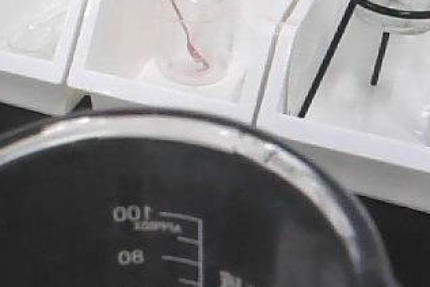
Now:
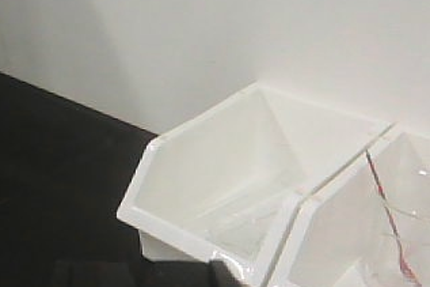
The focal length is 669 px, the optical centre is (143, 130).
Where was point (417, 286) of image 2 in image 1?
[206, 66]
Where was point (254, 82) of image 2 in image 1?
out of view
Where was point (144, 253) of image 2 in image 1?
out of view
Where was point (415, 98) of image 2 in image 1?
out of view
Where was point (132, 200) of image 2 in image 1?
out of view
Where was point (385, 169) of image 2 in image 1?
out of view
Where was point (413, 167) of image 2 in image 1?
out of view
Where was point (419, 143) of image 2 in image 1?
out of view
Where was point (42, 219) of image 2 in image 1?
out of view
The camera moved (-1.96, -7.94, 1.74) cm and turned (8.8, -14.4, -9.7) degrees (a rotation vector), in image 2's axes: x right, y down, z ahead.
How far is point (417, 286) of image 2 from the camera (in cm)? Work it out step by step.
In image 1: (206, 66)
Lens distortion: small
Without the rotation = (206, 66) rotated by (-8.8, 14.4, 9.7) degrees = (385, 195)
Disparity in y = 195 - 286 = -91 px
Pixels from centre = 195 - 130 = 65 px
Depth = (focal length × move down - pixels from centre × move ahead) / disparity = (669 × (-7.94) - 65 × 1.74) / (-91) = (-5311.86 - 113.1) / (-91) = -5424.96 / (-91) = 59.6 cm
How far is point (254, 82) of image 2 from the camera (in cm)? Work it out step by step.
In image 1: out of view, so can't triangulate
Estimated depth ≈ 75.3 cm
